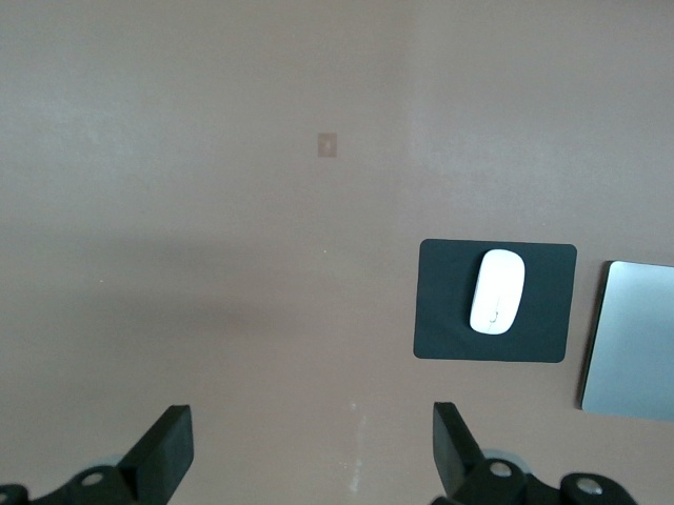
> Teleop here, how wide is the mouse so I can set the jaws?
6.0 centimeters
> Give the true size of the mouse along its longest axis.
11.2 centimeters
